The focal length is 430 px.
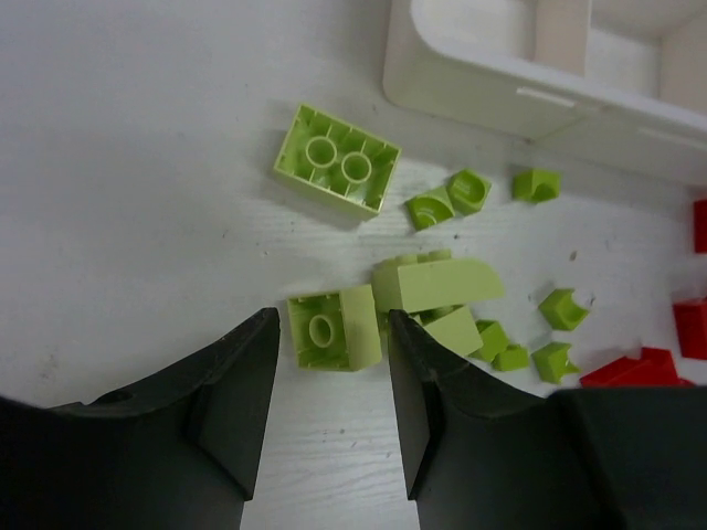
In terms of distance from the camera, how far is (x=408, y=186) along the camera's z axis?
0.21 metres

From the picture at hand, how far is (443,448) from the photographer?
0.07 m

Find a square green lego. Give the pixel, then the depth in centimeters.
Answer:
(330, 326), 17.0 centimeters

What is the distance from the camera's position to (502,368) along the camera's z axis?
21.0 cm

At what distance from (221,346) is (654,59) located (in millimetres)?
291

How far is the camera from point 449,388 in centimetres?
8.0

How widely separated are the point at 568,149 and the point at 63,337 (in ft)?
0.82

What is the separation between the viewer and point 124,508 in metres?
0.06

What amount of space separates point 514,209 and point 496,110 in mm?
54

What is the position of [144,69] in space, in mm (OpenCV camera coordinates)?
(-90, -86, 182)

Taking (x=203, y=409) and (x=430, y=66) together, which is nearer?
(x=203, y=409)

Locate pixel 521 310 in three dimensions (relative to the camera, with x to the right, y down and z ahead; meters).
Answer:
(0.086, 0.020, 0.223)

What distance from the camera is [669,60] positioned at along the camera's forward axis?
246 millimetres

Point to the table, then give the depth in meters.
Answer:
(133, 166), 0.179 meters

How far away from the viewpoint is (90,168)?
0.17 m

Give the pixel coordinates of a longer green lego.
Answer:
(436, 286)

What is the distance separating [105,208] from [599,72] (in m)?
0.26

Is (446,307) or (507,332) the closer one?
(446,307)

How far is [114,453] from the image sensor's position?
0.05 m

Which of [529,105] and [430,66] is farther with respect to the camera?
[529,105]
